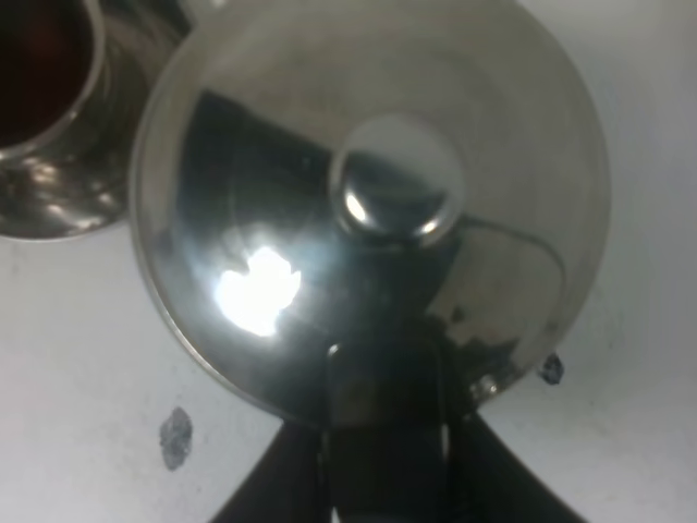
The camera's distance to the spot at (621,328) comes out to 199mm.
The camera depth at the spot at (114,105) is 186mm.
The camera sees the spot at (38,172) at a depth of 183mm.
The direct distance between the spot at (621,328) and the spot at (61,489) works out to 170mm.
Seen from the camera, the spot at (263,417) lies at a depth of 195mm.
The direct distance between the spot at (263,417) and the spot at (630,217) works out to 125mm.
